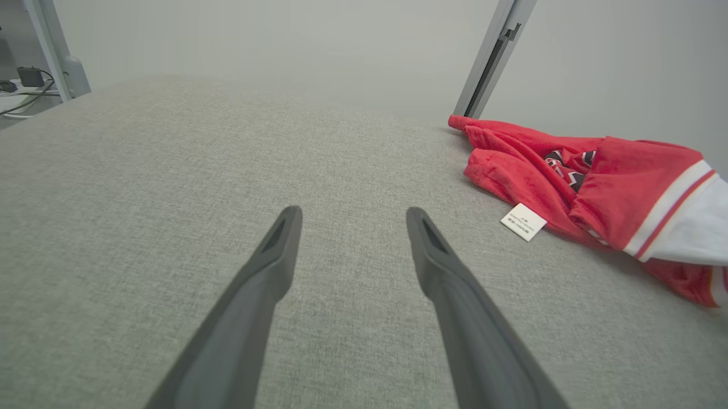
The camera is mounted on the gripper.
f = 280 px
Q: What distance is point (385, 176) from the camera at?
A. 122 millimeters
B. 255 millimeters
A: B
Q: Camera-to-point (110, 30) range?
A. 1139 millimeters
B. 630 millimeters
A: B
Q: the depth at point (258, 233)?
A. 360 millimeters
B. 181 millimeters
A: B
